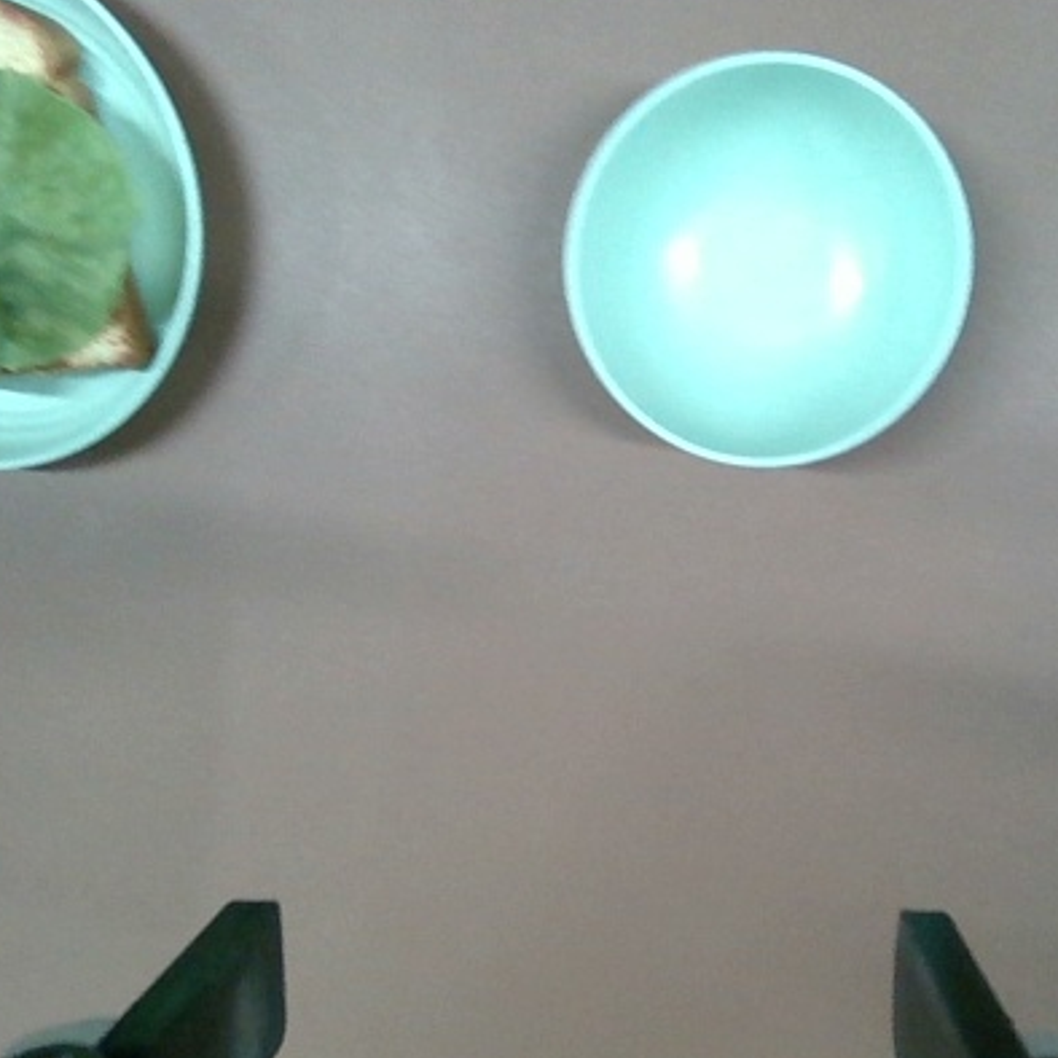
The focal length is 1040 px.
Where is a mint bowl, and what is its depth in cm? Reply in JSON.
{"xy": [769, 259], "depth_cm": 39.0}
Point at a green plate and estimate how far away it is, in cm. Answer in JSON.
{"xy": [167, 294], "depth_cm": 41.2}
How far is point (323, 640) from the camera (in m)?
0.448
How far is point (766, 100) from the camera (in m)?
0.356
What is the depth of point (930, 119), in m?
0.386
